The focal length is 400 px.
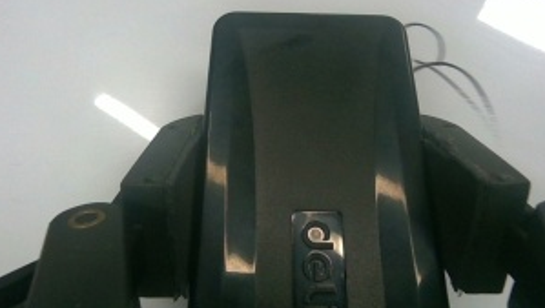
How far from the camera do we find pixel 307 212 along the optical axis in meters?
0.08

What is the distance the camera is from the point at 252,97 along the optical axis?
0.289ft

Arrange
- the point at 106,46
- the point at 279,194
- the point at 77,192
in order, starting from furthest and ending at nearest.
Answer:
the point at 106,46 > the point at 77,192 > the point at 279,194

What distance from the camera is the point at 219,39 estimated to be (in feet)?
0.32

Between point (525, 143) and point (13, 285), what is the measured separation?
0.448 feet

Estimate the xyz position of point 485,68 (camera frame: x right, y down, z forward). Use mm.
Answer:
(73, -29, 133)

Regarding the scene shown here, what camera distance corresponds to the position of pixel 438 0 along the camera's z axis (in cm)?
14.4

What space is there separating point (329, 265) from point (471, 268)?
0.087 feet

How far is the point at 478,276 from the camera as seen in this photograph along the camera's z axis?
7.4 centimetres

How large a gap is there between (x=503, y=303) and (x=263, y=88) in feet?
0.28

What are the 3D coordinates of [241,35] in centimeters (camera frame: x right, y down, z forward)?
(-0.8, -2.9, 9.6)

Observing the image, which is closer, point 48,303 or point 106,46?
point 48,303

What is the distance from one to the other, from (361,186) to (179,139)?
0.04m

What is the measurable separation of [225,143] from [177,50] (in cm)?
6.4

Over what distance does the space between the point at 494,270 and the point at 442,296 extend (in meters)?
0.01

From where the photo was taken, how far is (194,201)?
8.1 centimetres

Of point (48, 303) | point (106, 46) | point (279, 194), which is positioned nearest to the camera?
point (48, 303)

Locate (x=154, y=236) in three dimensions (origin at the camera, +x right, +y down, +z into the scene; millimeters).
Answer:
(-21, 14, 69)

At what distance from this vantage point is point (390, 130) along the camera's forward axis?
85 millimetres

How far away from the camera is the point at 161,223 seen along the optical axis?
2.70 inches

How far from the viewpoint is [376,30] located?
97mm

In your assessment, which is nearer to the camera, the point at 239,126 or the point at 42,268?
the point at 42,268

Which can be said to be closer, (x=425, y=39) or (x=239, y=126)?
(x=239, y=126)
